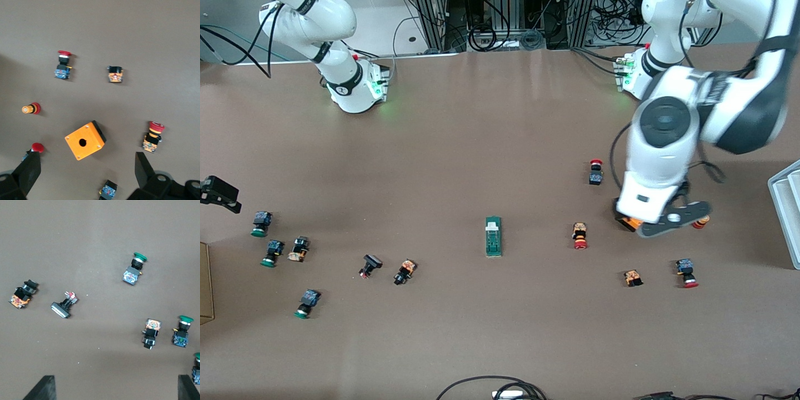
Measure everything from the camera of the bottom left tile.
> Where does the green-capped buttons seen at (186, 330) sit, left or right, with respect to the gripper?
right
> I need the approach-axis distance from the fingertips to the green-capped buttons seen at (186, 330). Roughly is fine.
37 cm
